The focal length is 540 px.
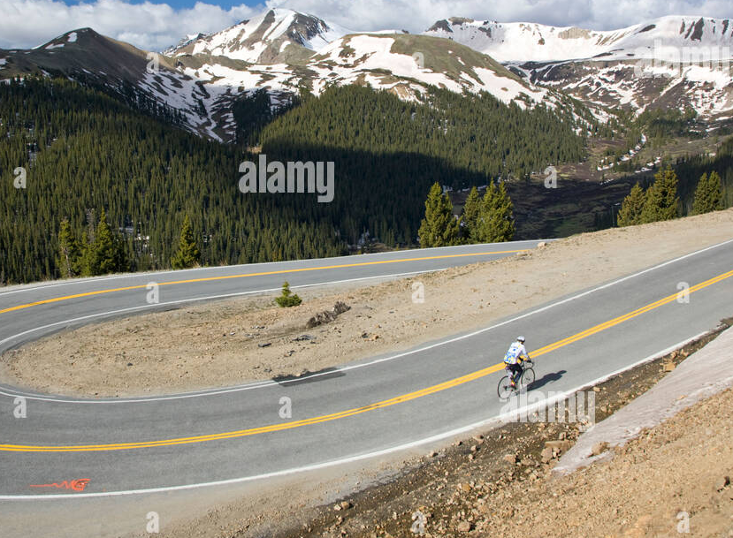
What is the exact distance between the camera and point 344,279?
35.1m

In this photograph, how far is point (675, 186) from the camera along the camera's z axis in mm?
68909

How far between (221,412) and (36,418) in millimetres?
5500

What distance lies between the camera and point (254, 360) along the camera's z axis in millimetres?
19186

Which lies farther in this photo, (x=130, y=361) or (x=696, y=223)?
(x=696, y=223)

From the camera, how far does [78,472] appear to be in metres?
12.4

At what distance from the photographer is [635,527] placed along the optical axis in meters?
8.34

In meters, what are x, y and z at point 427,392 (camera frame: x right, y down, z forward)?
(1.65, 3.54, 16.57)

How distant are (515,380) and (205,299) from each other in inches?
772

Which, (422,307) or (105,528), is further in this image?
(422,307)

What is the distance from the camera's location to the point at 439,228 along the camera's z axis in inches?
2496

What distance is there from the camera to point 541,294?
25.1 m

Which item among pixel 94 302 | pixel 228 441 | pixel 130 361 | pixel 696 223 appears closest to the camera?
pixel 228 441

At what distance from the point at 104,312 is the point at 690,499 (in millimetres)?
26069

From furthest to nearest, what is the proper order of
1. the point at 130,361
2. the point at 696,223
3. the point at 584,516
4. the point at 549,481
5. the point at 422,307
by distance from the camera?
the point at 696,223 → the point at 422,307 → the point at 130,361 → the point at 549,481 → the point at 584,516

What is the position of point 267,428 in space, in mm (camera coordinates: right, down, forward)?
(-2690, 4204, 14524)

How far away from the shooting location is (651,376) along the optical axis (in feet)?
53.8

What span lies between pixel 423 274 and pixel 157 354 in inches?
681

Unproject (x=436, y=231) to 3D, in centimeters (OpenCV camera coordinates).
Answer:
(757, -447, 6344)

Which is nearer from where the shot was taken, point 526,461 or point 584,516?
point 584,516

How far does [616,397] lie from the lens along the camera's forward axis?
50.0 ft

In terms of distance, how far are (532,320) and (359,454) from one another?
36.4 ft

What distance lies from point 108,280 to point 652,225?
35.3 m
